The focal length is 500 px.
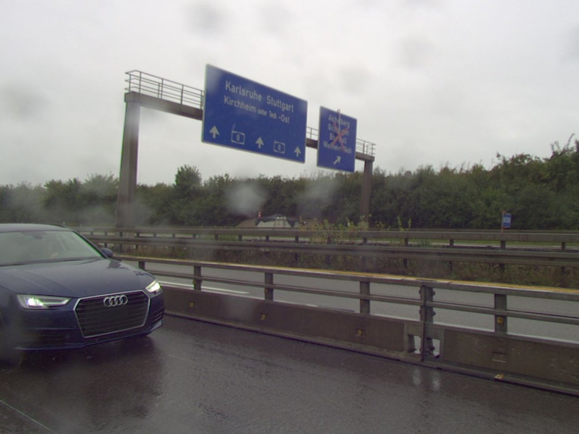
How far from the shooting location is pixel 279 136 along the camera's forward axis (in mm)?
32242

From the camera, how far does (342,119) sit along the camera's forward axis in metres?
38.0

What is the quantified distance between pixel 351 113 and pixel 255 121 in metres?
9.89

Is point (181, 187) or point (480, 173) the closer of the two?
point (480, 173)

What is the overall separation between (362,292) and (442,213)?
102ft

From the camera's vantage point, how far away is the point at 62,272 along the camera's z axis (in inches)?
231

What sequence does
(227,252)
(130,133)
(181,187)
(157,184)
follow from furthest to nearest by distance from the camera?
(157,184) → (181,187) → (130,133) → (227,252)

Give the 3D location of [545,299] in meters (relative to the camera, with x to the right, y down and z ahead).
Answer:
(4.55, 1.43, 8.84)

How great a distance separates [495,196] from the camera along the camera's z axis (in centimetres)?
3625

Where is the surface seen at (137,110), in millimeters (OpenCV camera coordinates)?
(-7577, -5146, 24809)

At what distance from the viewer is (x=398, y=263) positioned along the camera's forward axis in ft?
45.8

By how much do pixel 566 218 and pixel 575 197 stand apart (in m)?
1.72

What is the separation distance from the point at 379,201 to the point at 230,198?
19512mm

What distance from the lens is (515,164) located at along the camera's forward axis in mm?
38432

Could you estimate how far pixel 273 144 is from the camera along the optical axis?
1258 inches

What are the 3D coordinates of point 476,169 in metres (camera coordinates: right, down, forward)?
(14.99, -3.73, 39.72)

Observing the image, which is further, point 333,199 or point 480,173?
point 333,199

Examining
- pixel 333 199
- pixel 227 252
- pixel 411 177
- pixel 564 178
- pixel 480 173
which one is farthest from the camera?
pixel 333 199

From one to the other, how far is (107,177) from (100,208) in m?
5.09

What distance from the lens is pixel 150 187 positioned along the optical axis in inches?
2854

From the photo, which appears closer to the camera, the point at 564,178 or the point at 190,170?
the point at 564,178

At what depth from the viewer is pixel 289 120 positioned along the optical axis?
108 feet

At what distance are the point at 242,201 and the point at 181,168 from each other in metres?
12.4
